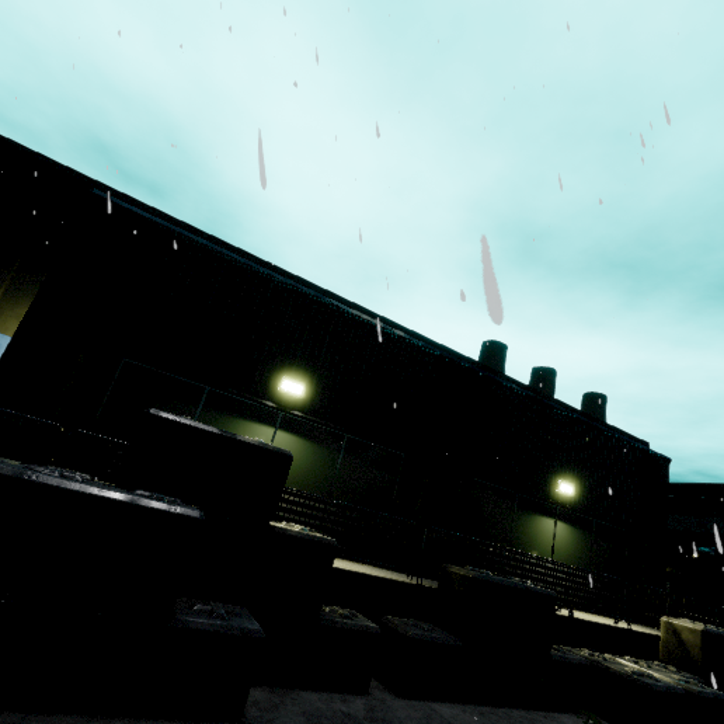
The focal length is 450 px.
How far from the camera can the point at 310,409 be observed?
9398mm

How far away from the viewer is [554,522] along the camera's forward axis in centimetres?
1172

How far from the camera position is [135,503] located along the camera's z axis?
4.53 metres

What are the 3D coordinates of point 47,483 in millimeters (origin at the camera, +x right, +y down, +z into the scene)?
(-2875, 1139, 4272)

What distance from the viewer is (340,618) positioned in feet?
20.5

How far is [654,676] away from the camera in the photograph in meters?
7.35

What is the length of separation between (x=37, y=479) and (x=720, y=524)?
38716 millimetres

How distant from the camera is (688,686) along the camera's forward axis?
758 centimetres

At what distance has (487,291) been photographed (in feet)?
1.86

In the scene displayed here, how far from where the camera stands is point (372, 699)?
5.88 metres

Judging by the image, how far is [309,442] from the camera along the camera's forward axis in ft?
30.7

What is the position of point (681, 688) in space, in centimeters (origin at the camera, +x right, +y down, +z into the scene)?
(554, 567, 727)

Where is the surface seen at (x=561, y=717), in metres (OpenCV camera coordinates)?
(3.29, 5.83, 6.96)
